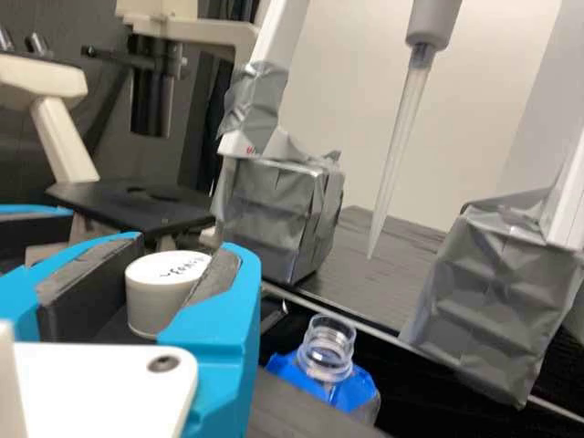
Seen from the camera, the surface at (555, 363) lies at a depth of 328 mm.
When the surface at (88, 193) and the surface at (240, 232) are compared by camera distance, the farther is the surface at (88, 193).
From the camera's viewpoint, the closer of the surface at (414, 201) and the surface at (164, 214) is the surface at (164, 214).
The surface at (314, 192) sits 363 mm from the camera.
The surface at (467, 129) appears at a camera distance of 746 mm.
